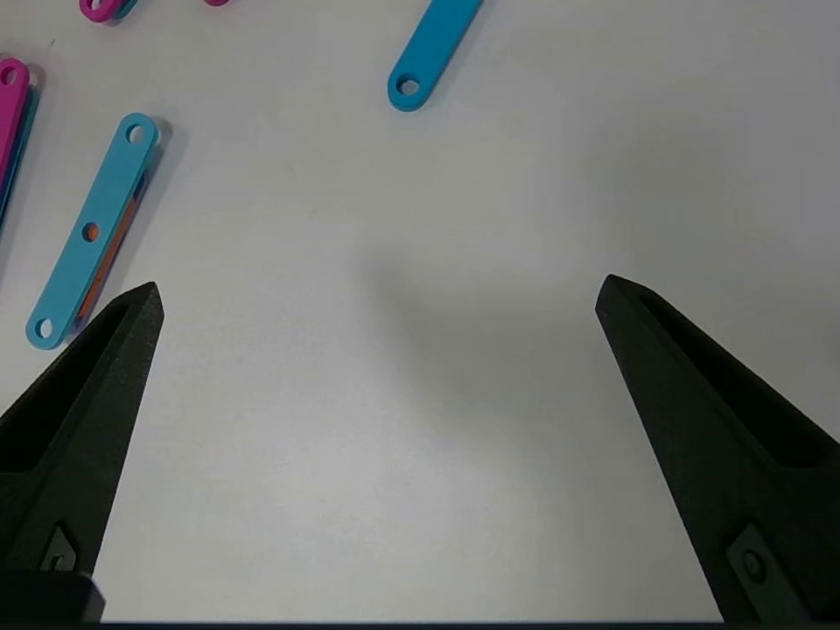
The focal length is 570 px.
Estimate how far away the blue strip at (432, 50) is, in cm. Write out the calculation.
Physical size: about 1.8 cm
Edge pixels: (410, 38), (449, 60)
Size in pixels = sqrt((449 - 410)^2 + (60 - 38)^2) = 45 px
Distance = focal length * physical size / size in pixels = 570 * 1.8 / 45 = 22.8 cm
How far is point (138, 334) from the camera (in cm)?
11.0
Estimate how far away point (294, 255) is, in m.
0.251
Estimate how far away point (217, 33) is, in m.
0.269
